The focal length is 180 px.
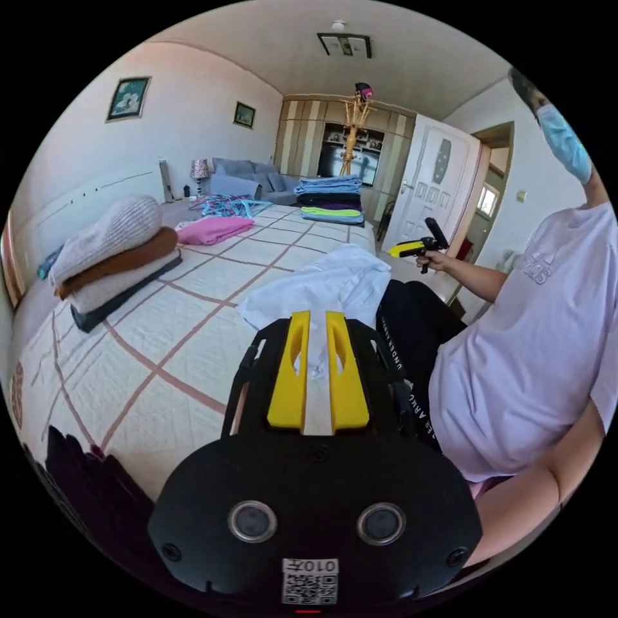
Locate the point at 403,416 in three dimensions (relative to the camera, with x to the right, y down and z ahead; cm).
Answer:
(3.8, 4.1, 6.0)

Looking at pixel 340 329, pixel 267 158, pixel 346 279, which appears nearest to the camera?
pixel 340 329

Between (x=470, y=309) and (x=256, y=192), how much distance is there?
2521 millimetres

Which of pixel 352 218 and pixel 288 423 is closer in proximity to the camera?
pixel 288 423

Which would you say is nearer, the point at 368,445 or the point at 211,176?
the point at 368,445

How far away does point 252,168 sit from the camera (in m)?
2.359

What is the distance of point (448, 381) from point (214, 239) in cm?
77.0

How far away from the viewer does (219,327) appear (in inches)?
11.79

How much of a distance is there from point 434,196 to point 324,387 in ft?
8.643

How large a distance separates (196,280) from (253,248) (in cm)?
24.1

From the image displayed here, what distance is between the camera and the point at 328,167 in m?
3.046

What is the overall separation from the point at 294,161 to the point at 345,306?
4.289 m

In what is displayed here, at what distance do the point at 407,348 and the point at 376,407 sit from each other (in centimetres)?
38.5

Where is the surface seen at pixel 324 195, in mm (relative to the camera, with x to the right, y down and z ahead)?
(80, -665, 877)

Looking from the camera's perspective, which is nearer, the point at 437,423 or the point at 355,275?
the point at 437,423

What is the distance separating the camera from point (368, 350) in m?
0.090

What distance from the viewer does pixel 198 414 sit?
183mm

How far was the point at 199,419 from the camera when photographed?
178 millimetres

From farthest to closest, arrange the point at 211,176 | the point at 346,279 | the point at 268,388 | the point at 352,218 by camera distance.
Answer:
the point at 211,176, the point at 352,218, the point at 346,279, the point at 268,388

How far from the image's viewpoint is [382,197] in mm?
3090

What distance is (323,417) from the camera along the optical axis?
212 millimetres

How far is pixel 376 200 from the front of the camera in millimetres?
3183

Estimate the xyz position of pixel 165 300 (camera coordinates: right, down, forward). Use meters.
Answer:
(-0.330, -0.033, 0.329)
